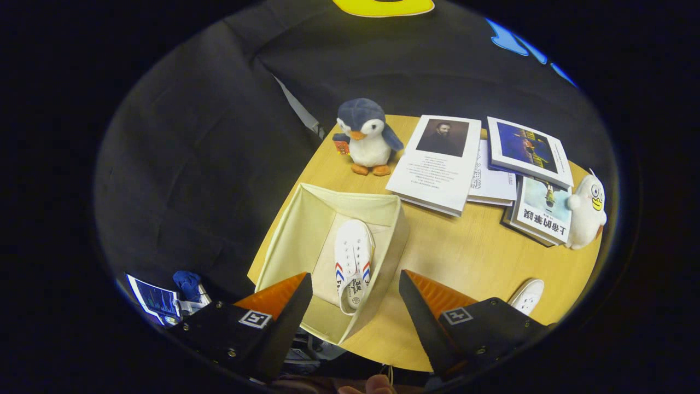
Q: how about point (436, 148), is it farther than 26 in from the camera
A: No.
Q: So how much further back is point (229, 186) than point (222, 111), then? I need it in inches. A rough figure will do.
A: 8 in.
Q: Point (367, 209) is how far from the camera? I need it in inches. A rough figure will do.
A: 13 in.
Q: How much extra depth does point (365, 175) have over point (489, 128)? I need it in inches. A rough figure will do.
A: 8 in.
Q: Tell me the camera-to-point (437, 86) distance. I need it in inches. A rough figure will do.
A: 16 in.
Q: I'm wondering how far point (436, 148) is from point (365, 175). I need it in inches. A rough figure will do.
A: 9 in.
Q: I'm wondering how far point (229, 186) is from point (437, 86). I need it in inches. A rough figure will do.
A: 40 in.
